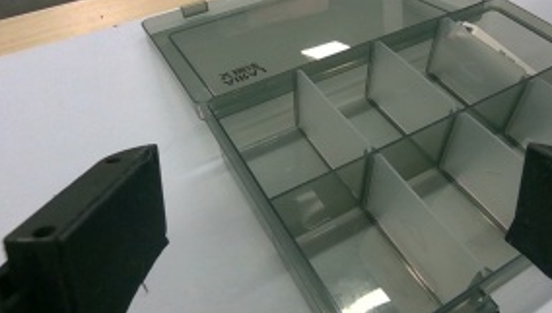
Input: What's the distance from my viewpoint to the surface at (x=473, y=133)?
A: 3 in B: 7 in C: 2 in D: 16 in
Output: B
Input: How far away from the viewer does the surface at (x=222, y=290) sit?
A: 7 in B: 4 in C: 13 in D: 22 in
Output: A
Input: What is the distance between the camera and the surface at (x=113, y=271)?
A: 5 in B: 3 in
Output: B
Input: In this picture, how far from the camera is the surface at (x=245, y=0)?
A: 47 in B: 13 in C: 25 in
Output: B
Input: Please report the distance between the lens and the surface at (x=61, y=16).
A: 7 in B: 15 in C: 29 in D: 58 in
Output: B
Input: If you stretched a string from the surface at (x=245, y=0) straight to the surface at (x=14, y=249), how long would it be?
A: 26 in B: 12 in
Output: B
